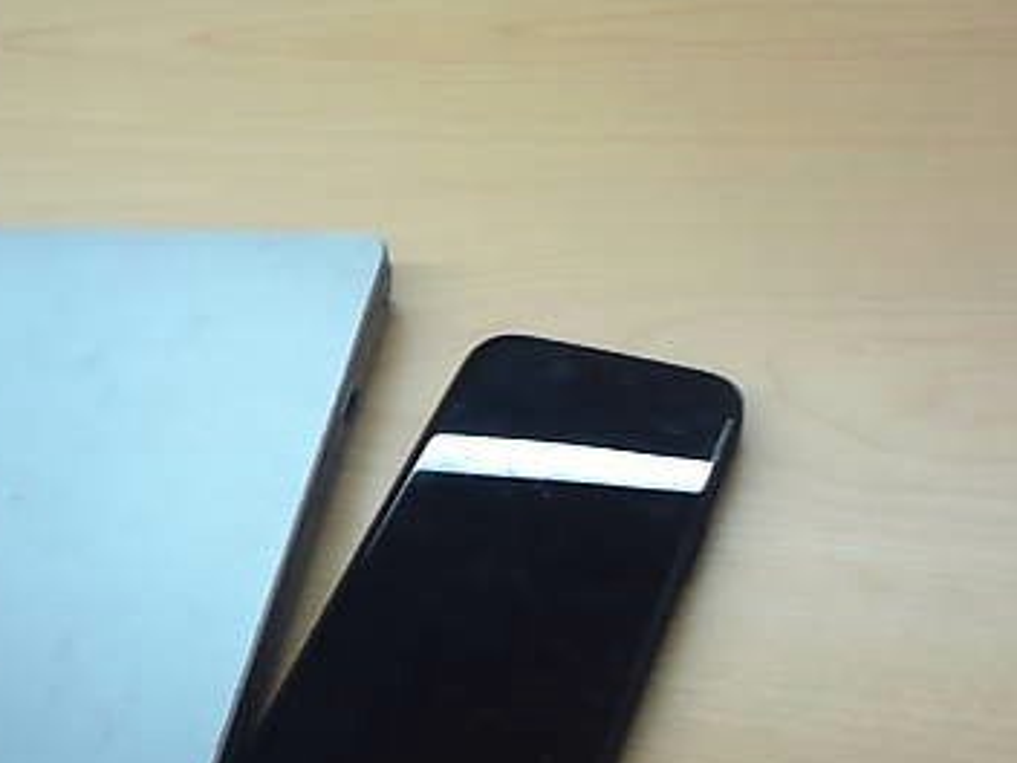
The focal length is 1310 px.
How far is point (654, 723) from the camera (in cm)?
30.6
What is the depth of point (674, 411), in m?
0.36
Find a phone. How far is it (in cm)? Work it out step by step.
Pixel: (431, 752)
Edges: (352, 564), (645, 672)
Apparent span = √((645 − 352)² + (672 − 564)²) = 312 px
Physical span ≈ 7.8 cm
Depth = focal length × physical span / apparent span = 1310 × 7.8 / 312 = 32.8 cm
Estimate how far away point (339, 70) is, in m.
0.53
